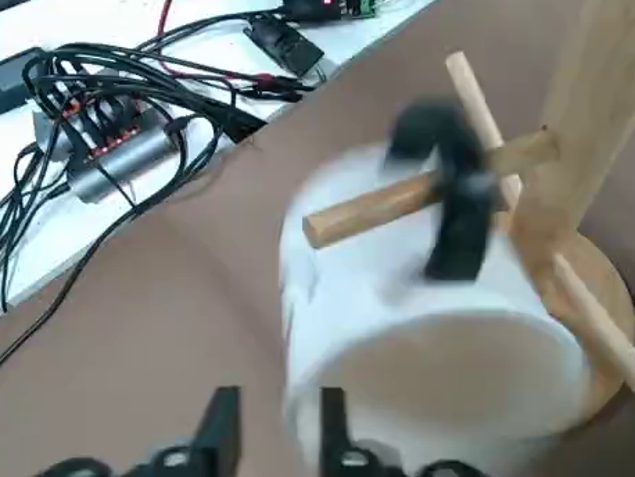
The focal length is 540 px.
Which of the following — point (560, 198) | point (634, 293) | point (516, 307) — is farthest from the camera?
point (634, 293)

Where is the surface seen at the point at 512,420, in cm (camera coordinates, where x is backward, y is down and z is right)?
(-21.4, 7.3, 7.7)

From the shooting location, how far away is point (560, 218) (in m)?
0.200

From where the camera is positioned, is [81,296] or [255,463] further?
[81,296]

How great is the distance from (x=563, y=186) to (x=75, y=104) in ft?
1.363

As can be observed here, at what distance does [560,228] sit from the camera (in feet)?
0.679

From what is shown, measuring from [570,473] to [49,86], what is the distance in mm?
485

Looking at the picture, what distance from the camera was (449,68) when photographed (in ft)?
0.785

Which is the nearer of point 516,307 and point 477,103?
point 516,307

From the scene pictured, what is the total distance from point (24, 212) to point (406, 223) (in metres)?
0.422

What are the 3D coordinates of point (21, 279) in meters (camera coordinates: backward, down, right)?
(-0.454, 0.035, -0.253)

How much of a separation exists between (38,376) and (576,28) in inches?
16.88

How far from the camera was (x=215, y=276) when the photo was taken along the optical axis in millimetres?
416

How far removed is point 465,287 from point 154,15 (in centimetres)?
50.6

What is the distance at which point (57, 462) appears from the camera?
0.382 m

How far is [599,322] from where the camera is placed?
21.4 centimetres

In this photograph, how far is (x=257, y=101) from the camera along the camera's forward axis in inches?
18.86

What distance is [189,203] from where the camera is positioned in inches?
17.68

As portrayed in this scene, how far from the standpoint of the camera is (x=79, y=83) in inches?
18.11

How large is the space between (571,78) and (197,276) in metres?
0.330

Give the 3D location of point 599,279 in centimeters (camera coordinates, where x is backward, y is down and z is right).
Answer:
(-34.4, 2.6, 18.0)

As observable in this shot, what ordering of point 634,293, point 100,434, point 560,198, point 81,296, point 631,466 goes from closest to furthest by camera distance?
point 560,198, point 631,466, point 634,293, point 100,434, point 81,296

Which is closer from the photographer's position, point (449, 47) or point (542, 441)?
point (542, 441)
